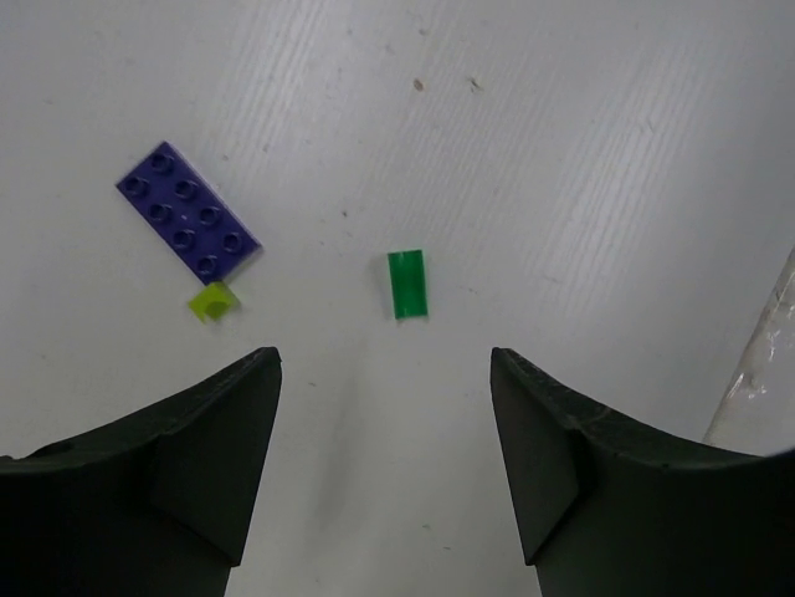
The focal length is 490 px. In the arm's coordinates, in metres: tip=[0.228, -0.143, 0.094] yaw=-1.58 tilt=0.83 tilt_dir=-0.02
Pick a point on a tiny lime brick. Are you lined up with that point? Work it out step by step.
Tiny lime brick: at (214, 301)
Spot straight below the gripper: (387, 327)
Offset right in the picture ~ -0.079 m
Offset up in the picture ~ 0.014 m
Picture right, in the arm's axes = (cos(yaw), sin(yaw)) = (cos(-1.58), sin(-1.58)) = (-0.009, -1.000)
Picture up, in the arm's axes = (-sin(yaw), cos(yaw)) = (1.000, -0.009)
Move = offset right * picture right + offset up * picture up = -0.079 * (-0.009, -1.000) + 0.014 * (1.000, -0.009) = (0.015, 0.079) m
New position = tip + move = (0.228, -0.143) + (0.015, 0.079) = (0.243, -0.064) m
Length of the move = sqrt(0.015**2 + 0.079**2) = 0.080 m
Lined up (within 0.02 m)? 0.080 >= 0.02, so no
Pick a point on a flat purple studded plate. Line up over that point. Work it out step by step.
Flat purple studded plate: at (189, 213)
Spot straight below the gripper: (387, 327)
Offset right in the picture ~ -0.092 m
Offset up in the picture ~ 0.055 m
Picture right, in the arm's axes = (cos(yaw), sin(yaw)) = (cos(-1.58), sin(-1.58)) = (-0.009, -1.000)
Picture up, in the arm's axes = (-sin(yaw), cos(yaw)) = (1.000, -0.009)
Move = offset right * picture right + offset up * picture up = -0.092 * (-0.009, -1.000) + 0.055 * (1.000, -0.009) = (0.056, 0.092) m
New position = tip + move = (0.228, -0.143) + (0.056, 0.092) = (0.284, -0.051) m
Length of the move = sqrt(0.056**2 + 0.092**2) = 0.108 m
Lined up to begin with (within 0.02 m)? 0.108 >= 0.02, so no
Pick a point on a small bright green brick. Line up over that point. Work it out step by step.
Small bright green brick: at (406, 284)
Spot straight below the gripper: (387, 327)
Offset right in the picture ~ 0.009 m
Offset up in the picture ~ 0.022 m
Picture right, in the arm's axes = (cos(yaw), sin(yaw)) = (cos(-1.58), sin(-1.58)) = (-0.009, -1.000)
Picture up, in the arm's axes = (-sin(yaw), cos(yaw)) = (1.000, -0.009)
Move = offset right * picture right + offset up * picture up = 0.009 * (-0.009, -1.000) + 0.022 * (1.000, -0.009) = (0.022, -0.009) m
New position = tip + move = (0.228, -0.143) + (0.022, -0.009) = (0.250, -0.152) m
Length of the move = sqrt(0.022**2 + (-0.009)**2) = 0.024 m
Lined up to begin with (within 0.02 m)? 0.024 >= 0.02, so no
